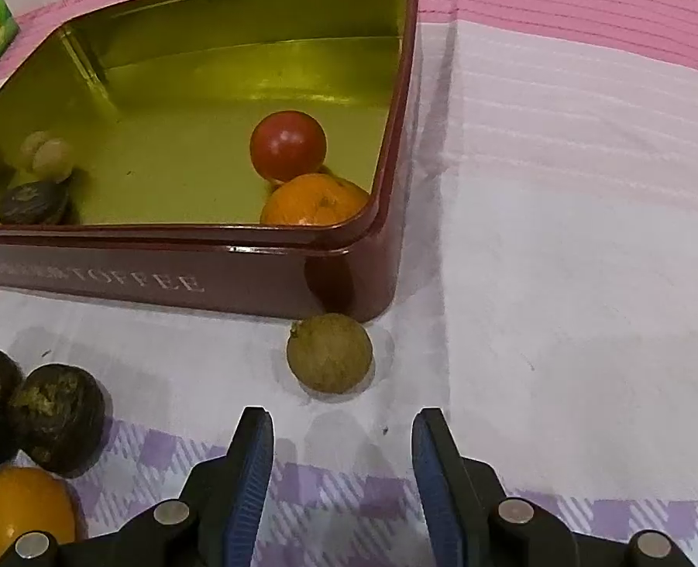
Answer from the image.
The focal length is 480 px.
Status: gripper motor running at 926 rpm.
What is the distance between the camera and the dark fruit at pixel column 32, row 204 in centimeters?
19.2
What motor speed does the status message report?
926 rpm
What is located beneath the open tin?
The tin rests on a cloth.
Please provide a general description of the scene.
An open dark red tin with a shiny yellow-green interior stands on a white cloth with pink stripes and purple checks. Several small round items, including red, orange, brown and dark ones, lie inside and outside the tin. Two dark gripper fingers are visible at the bottom of the view.
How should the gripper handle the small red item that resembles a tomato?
Gently, with a light grip.
